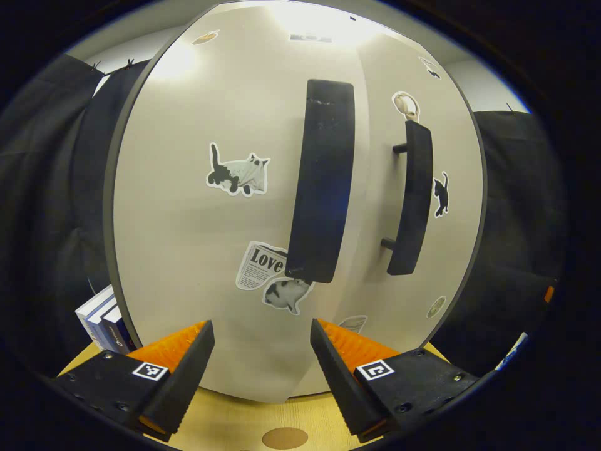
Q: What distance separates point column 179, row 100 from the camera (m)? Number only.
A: 0.113
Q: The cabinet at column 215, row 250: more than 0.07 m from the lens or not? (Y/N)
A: Y
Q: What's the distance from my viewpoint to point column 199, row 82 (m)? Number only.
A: 0.112
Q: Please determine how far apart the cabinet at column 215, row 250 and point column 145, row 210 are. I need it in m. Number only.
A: 0.073
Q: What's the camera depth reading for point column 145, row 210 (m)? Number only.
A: 0.128
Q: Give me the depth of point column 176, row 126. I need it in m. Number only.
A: 0.118
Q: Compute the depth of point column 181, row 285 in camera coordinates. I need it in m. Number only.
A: 0.146
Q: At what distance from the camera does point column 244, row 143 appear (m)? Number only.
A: 0.131
